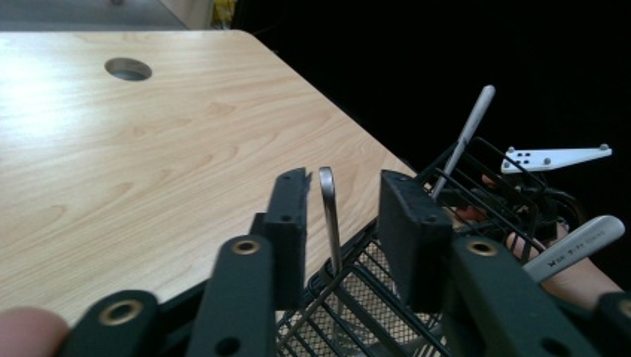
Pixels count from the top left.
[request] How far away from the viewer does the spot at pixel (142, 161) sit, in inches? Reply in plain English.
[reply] In this image, the depth of the spot at pixel (142, 161) is roughly 11.8 inches.
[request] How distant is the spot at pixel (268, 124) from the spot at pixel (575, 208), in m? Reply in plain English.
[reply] The spot at pixel (575, 208) and the spot at pixel (268, 124) are 0.342 metres apart.
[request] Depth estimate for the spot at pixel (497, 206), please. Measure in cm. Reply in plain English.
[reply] The depth of the spot at pixel (497, 206) is 36.0 centimetres.
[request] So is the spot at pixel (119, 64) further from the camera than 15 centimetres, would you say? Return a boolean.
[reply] True
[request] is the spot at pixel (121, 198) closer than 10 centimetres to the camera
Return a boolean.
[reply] False
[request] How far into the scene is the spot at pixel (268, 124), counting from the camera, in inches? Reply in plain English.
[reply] Looking through the camera, the spot at pixel (268, 124) is about 16.3 inches away.
